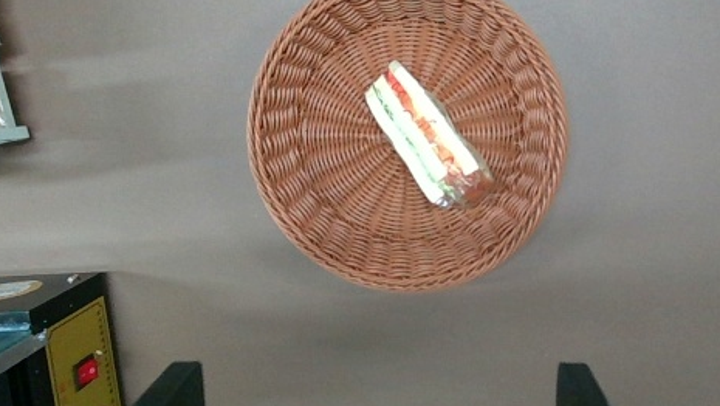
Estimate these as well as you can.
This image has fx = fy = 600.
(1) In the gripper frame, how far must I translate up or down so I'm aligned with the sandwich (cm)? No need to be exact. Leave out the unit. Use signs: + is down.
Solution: -3
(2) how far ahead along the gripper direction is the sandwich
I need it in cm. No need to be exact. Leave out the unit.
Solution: 36
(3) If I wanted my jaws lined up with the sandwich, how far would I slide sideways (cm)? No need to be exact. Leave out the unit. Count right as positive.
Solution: 1
